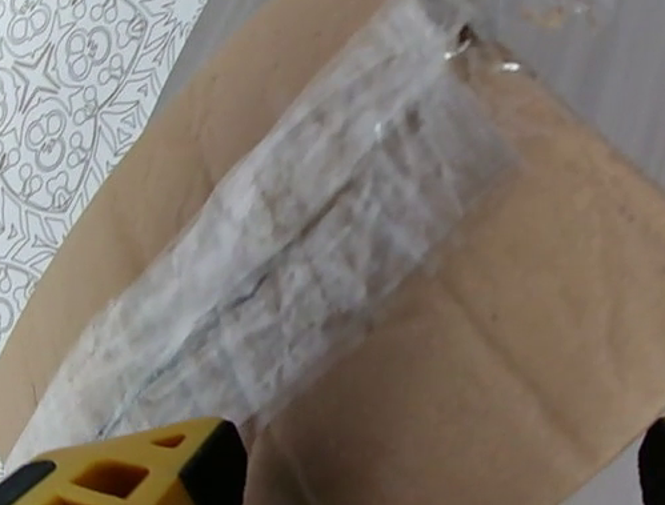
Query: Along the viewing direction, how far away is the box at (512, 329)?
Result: 9.1 centimeters.
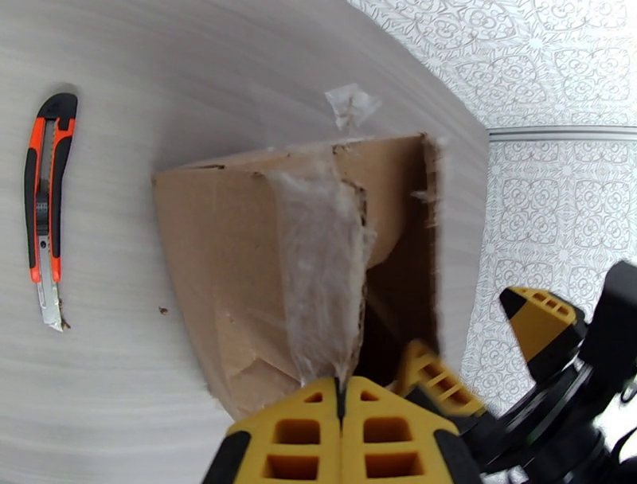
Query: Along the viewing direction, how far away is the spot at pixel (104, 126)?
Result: 21.2 centimeters.
